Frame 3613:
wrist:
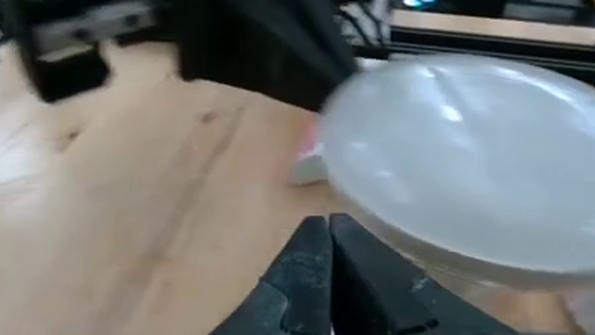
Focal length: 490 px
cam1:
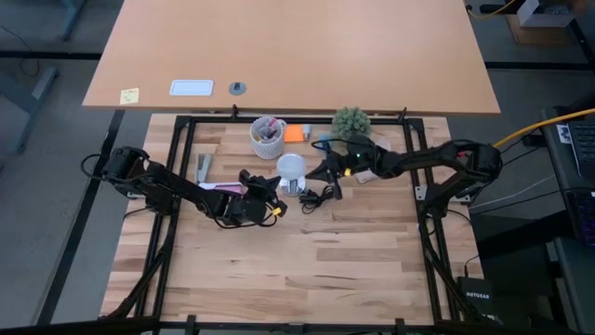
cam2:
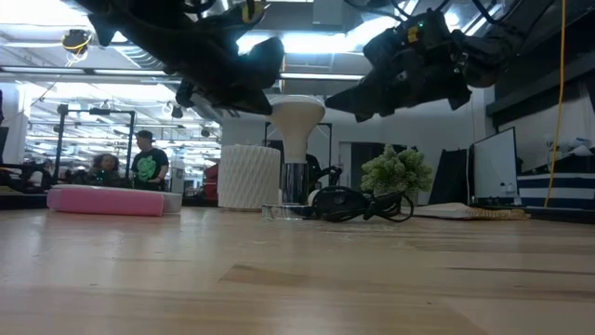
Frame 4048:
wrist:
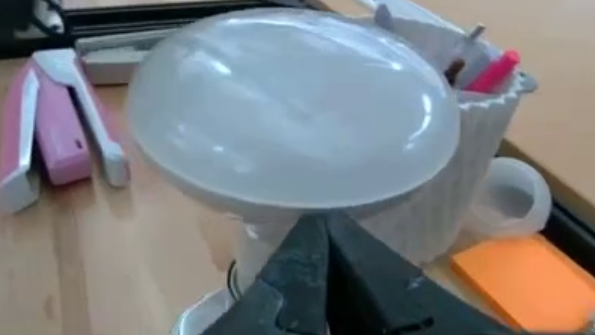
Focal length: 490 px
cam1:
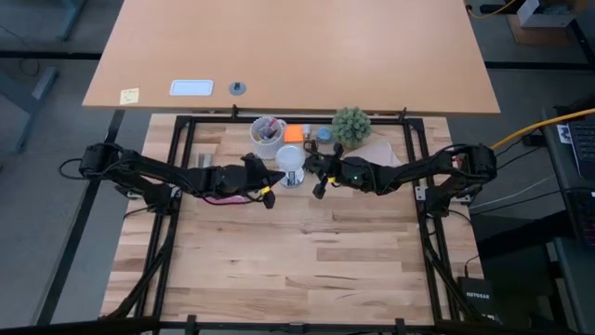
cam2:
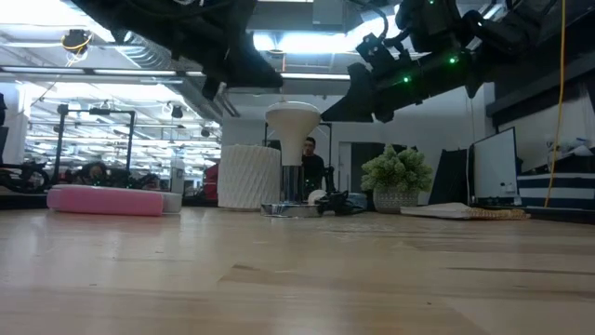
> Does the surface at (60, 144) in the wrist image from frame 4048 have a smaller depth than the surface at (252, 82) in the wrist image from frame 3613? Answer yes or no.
no
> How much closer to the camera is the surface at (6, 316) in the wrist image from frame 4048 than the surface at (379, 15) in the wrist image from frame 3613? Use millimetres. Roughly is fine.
350 mm
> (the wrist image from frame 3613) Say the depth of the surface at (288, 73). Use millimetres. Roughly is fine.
183 mm
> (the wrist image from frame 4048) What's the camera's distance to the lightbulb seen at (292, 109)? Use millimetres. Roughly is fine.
134 mm
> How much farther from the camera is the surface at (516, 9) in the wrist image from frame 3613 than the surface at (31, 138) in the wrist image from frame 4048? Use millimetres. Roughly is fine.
2420 mm
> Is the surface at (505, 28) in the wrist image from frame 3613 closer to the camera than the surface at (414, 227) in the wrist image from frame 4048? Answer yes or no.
no
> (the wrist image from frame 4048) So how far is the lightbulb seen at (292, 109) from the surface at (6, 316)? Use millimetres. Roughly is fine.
213 mm
